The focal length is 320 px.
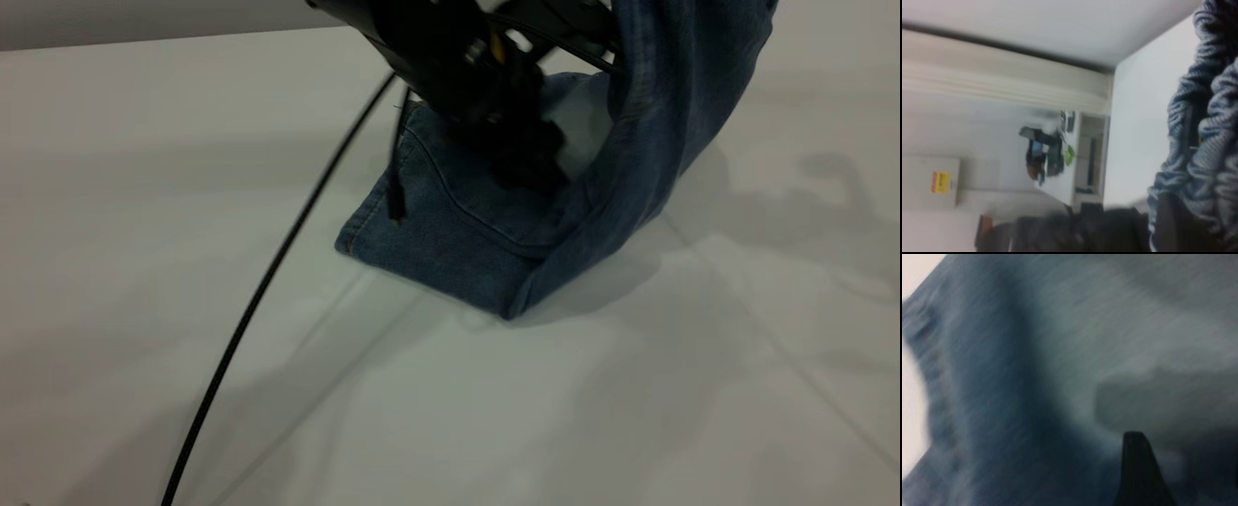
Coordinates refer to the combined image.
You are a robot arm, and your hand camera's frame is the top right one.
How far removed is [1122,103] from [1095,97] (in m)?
0.187

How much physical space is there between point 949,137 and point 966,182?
1.550 feet

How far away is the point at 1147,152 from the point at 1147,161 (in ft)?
0.064

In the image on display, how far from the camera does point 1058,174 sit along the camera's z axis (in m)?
2.092

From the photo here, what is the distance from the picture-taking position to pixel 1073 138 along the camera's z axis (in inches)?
73.27

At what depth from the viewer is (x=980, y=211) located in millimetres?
3202

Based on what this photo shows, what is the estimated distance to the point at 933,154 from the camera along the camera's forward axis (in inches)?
121.68

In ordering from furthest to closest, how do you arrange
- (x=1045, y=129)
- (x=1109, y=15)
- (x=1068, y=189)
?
(x=1045, y=129)
(x=1068, y=189)
(x=1109, y=15)

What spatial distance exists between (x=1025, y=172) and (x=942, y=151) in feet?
2.731

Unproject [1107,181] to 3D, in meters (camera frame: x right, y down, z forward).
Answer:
(0.119, 0.158, 0.947)

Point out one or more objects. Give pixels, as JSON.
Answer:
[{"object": "ruched waistband", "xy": [1211, 105]}]

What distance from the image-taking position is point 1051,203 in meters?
3.370

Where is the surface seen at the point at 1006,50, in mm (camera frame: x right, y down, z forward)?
(-190, -243, 1003)

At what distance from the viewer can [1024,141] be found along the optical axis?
3320 millimetres

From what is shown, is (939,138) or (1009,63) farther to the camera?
(939,138)

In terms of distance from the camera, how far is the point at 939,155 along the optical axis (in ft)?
10.180

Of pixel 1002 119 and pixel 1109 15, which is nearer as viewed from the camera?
pixel 1109 15

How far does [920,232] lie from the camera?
3.027 meters
